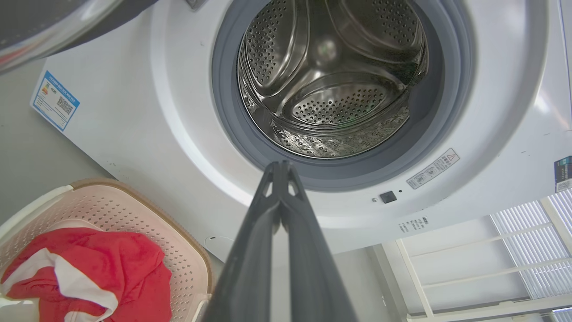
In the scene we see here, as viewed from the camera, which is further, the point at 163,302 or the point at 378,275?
the point at 378,275

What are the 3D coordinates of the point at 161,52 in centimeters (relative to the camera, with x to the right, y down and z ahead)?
(-17.3, -14.5, 30.5)

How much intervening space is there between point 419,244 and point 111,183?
2189 mm

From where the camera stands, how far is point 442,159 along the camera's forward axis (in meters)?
0.330

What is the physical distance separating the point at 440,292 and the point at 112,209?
239.6 cm

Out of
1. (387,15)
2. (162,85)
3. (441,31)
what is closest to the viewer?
(441,31)

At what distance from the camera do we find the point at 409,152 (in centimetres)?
33.3

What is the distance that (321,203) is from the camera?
1.396 ft

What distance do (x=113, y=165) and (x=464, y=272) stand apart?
2.395m

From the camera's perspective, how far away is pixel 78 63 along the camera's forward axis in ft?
1.048

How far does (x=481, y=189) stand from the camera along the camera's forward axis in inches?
12.80

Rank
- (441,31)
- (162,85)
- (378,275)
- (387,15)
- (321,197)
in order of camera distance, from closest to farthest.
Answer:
1. (441,31)
2. (162,85)
3. (321,197)
4. (387,15)
5. (378,275)

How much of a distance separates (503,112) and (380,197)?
8.26 inches

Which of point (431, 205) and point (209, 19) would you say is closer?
point (209, 19)

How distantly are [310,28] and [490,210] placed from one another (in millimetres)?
567

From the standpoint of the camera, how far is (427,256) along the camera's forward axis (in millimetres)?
1829

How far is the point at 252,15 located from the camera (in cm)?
26.3

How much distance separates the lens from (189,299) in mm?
411

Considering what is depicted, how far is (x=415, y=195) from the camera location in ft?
1.229

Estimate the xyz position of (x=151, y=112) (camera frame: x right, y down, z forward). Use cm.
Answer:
(-21.1, -6.8, 34.8)

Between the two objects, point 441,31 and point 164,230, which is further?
point 164,230

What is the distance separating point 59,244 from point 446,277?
7.874ft

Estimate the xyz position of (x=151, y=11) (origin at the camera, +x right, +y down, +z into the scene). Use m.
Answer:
(-0.163, -0.179, 0.265)
